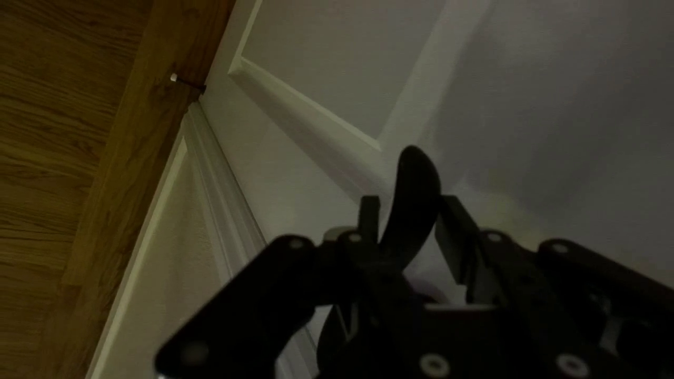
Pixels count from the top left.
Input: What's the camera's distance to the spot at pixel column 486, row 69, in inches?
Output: 9.0 inches
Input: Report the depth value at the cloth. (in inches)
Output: No cloth in view, so I can't say.
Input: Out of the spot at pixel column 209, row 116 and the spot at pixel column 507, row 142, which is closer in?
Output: The spot at pixel column 507, row 142
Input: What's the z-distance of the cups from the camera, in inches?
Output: No cups in view, so I can't say.
